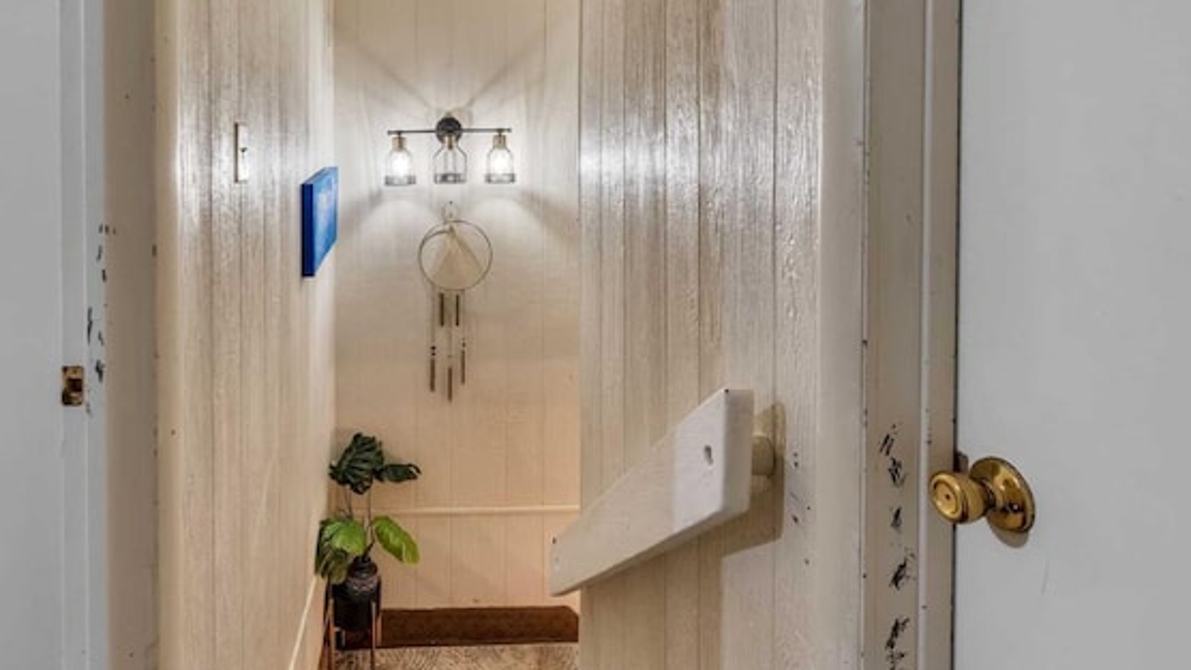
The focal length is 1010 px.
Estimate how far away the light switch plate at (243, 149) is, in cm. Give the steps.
Endpoints: (241, 122), (242, 183)
Real span ≈ 11.3 cm
Apparent span = sqrt((242 - 241)^2 + (183 - 122)^2) = 61 px
Depth = focal length * real span / apparent span = 1010 * 11.3 / 61 = 187.1 cm
